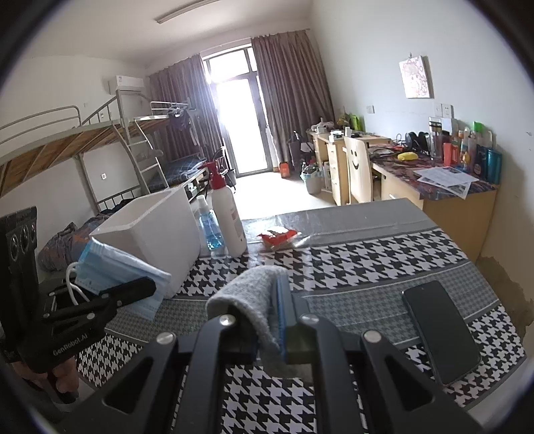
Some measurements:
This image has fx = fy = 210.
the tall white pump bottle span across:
1.7 in
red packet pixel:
(276, 235)
